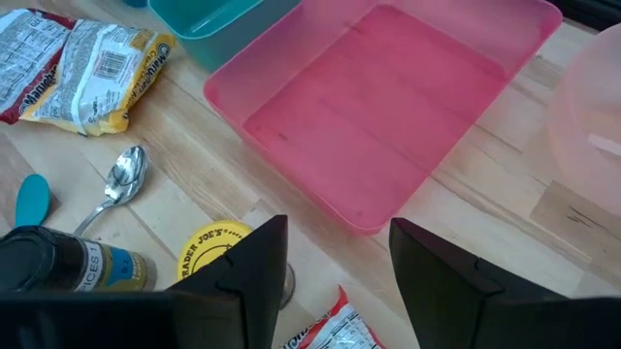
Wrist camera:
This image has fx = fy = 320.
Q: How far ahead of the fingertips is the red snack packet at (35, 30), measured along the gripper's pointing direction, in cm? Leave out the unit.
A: 28.7
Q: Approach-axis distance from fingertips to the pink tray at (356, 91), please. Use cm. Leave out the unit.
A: 23.8
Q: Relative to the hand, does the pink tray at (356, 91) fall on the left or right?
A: right
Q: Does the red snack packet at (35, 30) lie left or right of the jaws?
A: left
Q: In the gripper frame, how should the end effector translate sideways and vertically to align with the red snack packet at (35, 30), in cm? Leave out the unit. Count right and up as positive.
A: [-31.8, 8.5]
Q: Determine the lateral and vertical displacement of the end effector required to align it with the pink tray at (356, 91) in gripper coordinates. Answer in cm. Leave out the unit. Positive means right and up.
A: [3.5, 2.3]
